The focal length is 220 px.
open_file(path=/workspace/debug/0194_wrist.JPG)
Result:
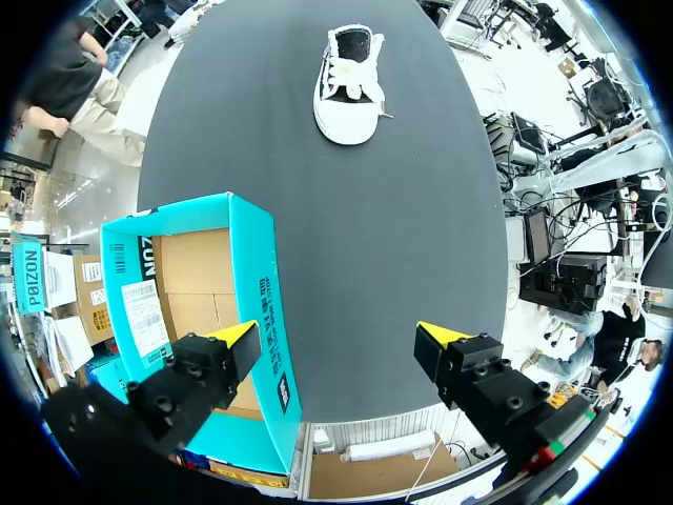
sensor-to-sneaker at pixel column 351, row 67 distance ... 23.0 centimetres
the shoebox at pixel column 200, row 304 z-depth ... 31.2 centimetres
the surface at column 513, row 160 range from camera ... 86.2 centimetres
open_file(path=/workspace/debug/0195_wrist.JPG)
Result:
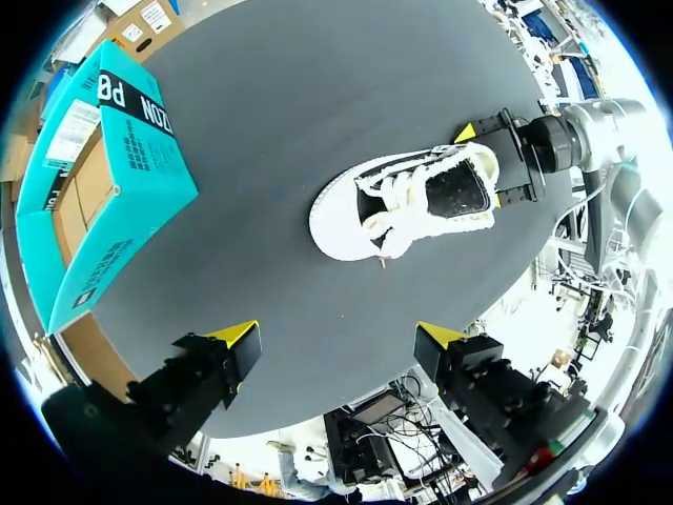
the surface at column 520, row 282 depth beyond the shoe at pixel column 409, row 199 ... 119.1 centimetres
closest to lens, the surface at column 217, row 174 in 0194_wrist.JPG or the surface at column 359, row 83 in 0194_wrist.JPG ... The surface at column 359, row 83 in 0194_wrist.JPG
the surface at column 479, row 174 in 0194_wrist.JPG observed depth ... 32.2 centimetres
